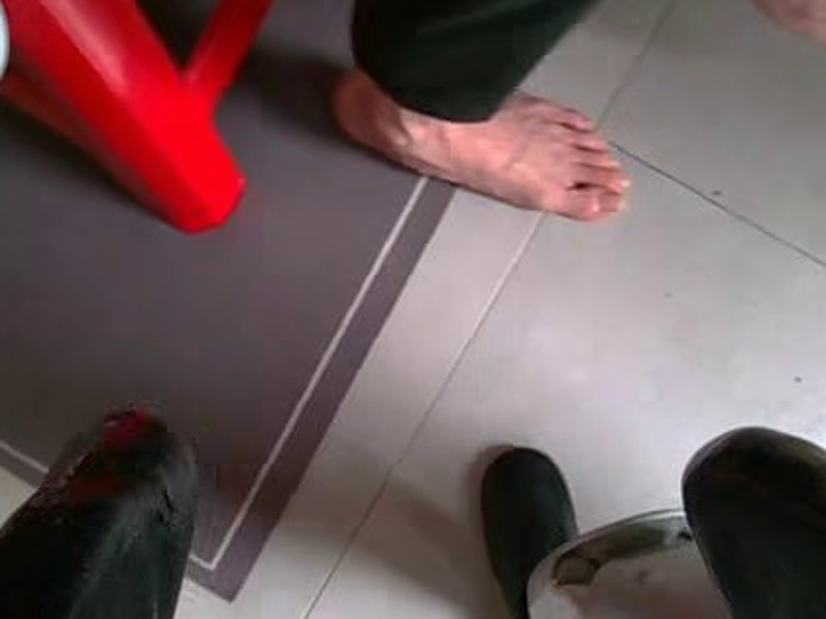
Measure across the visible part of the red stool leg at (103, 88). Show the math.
Actual size ≈ 6.9 cm
Edges: (64, 116), (164, 47)
Apparent size = √((164 − 64)² + (116 − 47)²) = 121 px
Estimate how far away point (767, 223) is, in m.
0.628
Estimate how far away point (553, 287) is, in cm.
63.6
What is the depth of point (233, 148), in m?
0.641
